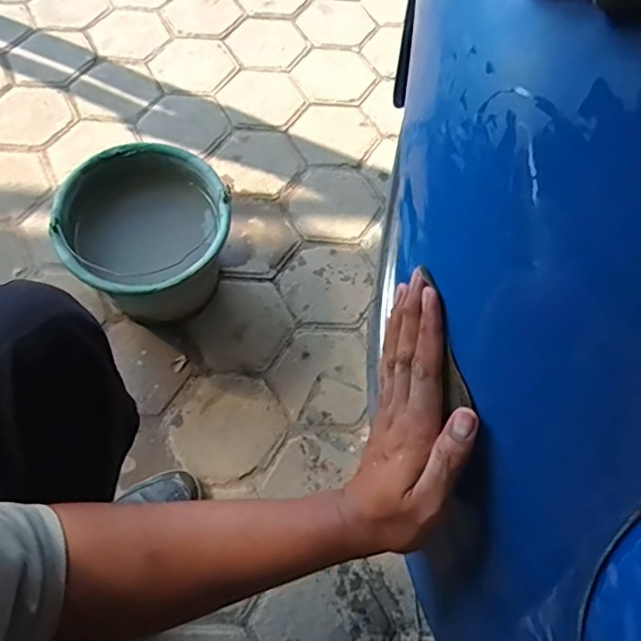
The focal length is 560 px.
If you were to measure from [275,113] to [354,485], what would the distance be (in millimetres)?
1085

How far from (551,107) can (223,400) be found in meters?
0.78

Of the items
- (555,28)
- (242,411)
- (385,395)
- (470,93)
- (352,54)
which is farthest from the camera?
(352,54)

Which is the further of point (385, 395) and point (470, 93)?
point (385, 395)

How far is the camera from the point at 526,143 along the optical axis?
36.4cm

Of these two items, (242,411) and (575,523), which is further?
(242,411)

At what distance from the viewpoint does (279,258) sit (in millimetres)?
1156

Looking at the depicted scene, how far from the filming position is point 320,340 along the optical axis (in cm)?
107.4

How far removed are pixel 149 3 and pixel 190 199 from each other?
81.7 centimetres

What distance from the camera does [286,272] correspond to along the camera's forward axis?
114.4 cm

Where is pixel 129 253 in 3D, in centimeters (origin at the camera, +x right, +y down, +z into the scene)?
(-32.4, -11.4, 95.2)

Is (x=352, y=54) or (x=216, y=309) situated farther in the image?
(x=352, y=54)

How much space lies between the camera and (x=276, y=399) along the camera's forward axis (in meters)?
1.02

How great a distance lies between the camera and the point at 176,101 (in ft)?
4.34

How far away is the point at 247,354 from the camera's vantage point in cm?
104.4

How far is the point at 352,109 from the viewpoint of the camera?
52.92 inches

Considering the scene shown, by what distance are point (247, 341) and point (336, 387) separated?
0.19 metres

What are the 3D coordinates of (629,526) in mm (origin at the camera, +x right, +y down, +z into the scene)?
(200, 133, 362)

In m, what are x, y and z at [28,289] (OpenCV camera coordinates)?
(-0.254, -0.027, 0.488)

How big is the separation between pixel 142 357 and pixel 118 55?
83.1cm

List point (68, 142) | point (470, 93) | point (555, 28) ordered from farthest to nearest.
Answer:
1. point (68, 142)
2. point (470, 93)
3. point (555, 28)

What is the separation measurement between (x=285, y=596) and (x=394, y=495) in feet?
1.78

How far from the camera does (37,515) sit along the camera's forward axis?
0.41 m
